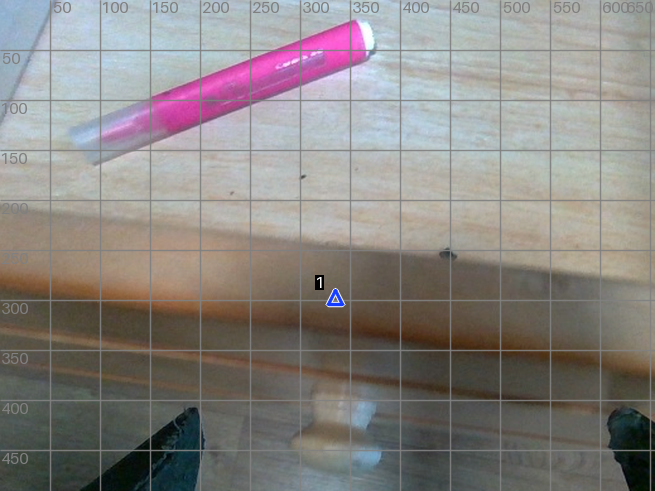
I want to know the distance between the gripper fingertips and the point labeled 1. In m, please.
0.037 metres away.
